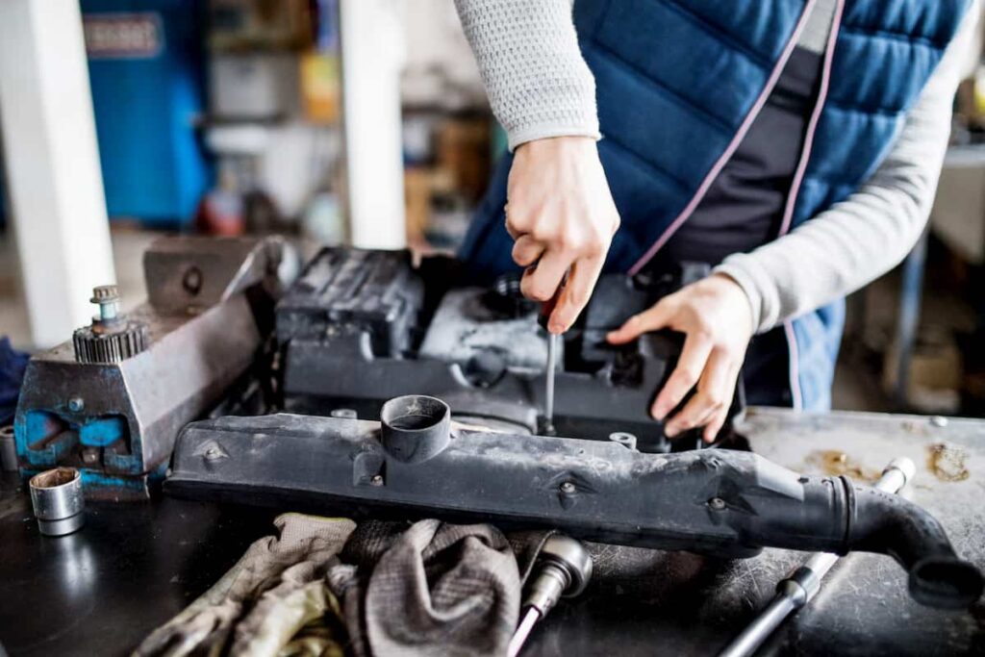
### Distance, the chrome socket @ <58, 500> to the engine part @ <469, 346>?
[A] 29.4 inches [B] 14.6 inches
B

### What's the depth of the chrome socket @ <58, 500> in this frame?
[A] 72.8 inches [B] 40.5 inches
B

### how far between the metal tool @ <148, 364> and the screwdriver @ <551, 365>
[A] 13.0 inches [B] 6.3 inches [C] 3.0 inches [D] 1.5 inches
A

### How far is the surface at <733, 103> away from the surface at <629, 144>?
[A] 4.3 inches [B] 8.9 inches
A

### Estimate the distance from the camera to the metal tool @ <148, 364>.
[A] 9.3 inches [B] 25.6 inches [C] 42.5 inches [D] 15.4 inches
C

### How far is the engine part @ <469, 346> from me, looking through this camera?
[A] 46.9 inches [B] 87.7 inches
A

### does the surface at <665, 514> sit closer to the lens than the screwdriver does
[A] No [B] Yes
B

